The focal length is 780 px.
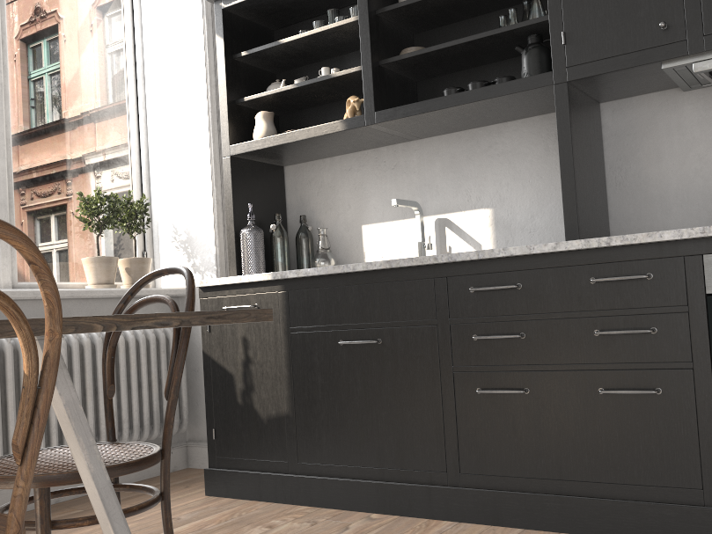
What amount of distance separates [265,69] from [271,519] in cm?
217

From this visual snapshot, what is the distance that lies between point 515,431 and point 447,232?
1.10m

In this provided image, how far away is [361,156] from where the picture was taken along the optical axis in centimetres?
374

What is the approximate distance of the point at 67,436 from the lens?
1513 millimetres

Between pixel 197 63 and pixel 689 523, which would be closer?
pixel 689 523

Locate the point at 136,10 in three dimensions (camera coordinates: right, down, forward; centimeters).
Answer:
(-122, -143, 438)

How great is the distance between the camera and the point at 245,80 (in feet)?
12.4

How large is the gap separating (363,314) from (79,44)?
7.46 feet

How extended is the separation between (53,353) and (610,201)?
2450 millimetres

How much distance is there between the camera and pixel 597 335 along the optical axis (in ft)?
8.20

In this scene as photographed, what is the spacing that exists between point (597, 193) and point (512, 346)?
2.42ft

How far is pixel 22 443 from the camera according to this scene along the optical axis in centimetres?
113

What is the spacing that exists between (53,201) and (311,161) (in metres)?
1.29

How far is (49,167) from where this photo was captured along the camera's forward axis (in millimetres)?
3864

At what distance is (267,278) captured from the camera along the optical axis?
3.21 meters

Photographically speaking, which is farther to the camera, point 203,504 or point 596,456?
point 203,504

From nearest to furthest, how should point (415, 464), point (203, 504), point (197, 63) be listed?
point (415, 464) < point (203, 504) < point (197, 63)

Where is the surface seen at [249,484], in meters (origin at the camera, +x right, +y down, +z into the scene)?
(-0.45, 0.92, 3.27)

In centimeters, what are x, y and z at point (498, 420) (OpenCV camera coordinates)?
(49, 53, 268)

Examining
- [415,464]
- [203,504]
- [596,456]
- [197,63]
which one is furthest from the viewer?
[197,63]

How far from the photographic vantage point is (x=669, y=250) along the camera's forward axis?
7.83ft

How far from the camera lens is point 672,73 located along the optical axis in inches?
106
